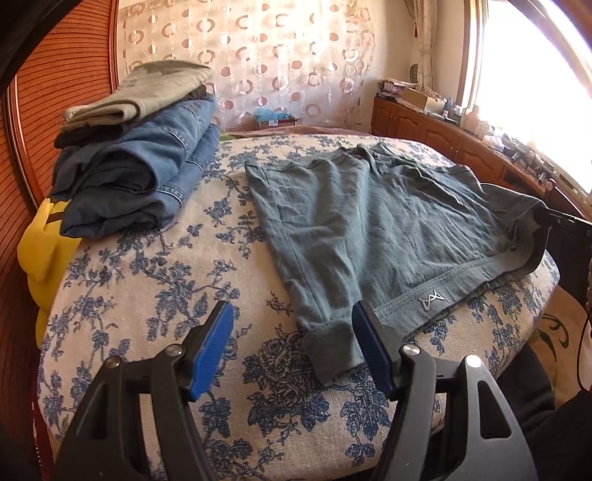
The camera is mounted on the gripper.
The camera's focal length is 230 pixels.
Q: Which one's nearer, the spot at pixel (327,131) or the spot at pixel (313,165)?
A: In the depth comparison of the spot at pixel (327,131) and the spot at pixel (313,165), the closer one is the spot at pixel (313,165).
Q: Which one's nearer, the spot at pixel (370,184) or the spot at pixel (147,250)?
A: In the depth comparison of the spot at pixel (370,184) and the spot at pixel (147,250), the closer one is the spot at pixel (147,250).
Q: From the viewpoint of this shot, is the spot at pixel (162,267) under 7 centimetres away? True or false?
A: False
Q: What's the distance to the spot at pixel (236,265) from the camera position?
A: Looking through the camera, the spot at pixel (236,265) is about 17.5 centimetres away.
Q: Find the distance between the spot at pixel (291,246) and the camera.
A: The estimated depth of the spot at pixel (291,246) from the camera is 18.2 centimetres.
